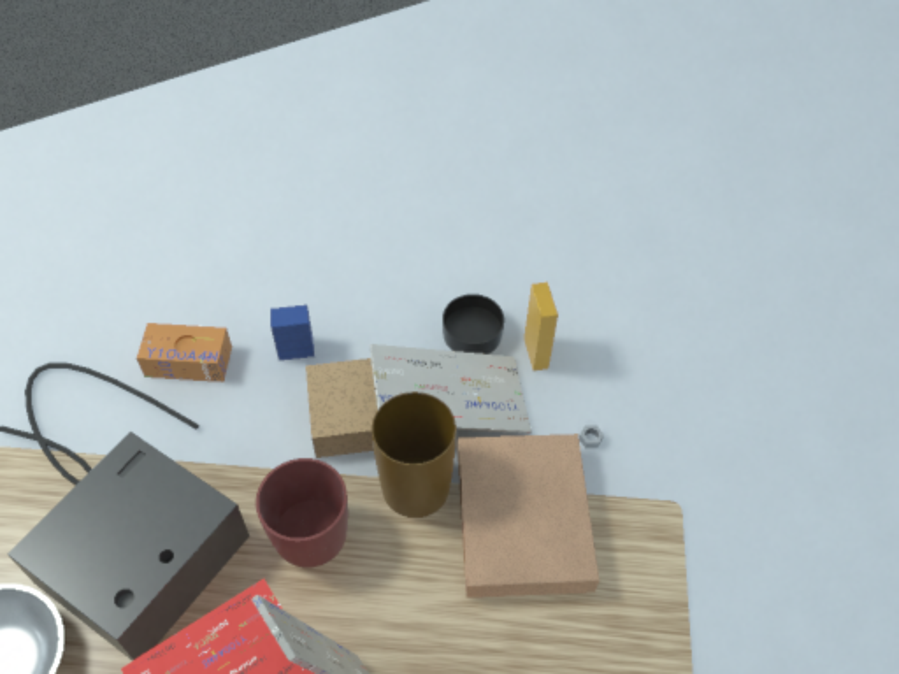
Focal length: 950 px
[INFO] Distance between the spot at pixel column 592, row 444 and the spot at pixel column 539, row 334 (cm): 11.4
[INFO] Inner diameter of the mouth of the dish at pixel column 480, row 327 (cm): 5.9
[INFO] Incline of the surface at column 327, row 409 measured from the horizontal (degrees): 0
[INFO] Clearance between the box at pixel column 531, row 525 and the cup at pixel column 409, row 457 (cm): 0.7
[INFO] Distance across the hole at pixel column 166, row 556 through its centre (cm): 1.2
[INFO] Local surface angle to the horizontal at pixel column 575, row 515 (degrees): 0
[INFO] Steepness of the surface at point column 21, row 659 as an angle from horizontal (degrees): 0
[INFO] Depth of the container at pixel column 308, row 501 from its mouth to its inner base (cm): 6.6
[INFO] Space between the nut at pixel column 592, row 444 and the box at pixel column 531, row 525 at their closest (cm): 1.0
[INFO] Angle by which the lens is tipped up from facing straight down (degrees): 35
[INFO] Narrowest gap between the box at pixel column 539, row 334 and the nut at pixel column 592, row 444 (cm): 7.5
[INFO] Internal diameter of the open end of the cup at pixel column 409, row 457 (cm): 6.6
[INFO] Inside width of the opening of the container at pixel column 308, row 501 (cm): 7.0
